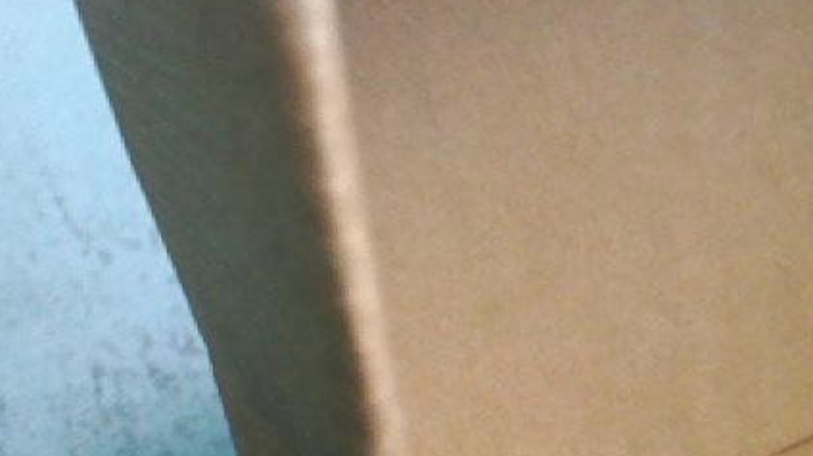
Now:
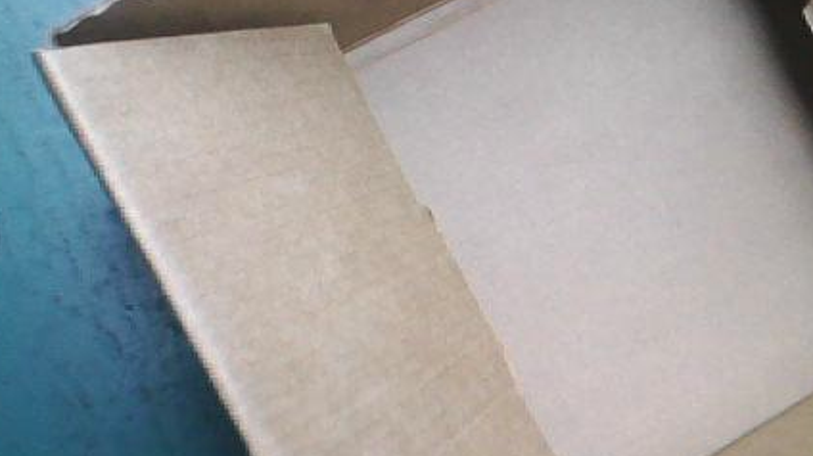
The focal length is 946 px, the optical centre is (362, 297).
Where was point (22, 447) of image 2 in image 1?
out of view
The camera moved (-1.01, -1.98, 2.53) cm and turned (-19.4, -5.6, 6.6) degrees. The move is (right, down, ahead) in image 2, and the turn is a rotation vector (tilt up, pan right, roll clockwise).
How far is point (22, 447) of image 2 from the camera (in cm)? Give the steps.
In image 1: out of view, so can't triangulate
Depth by eye ≈ 28.2 cm
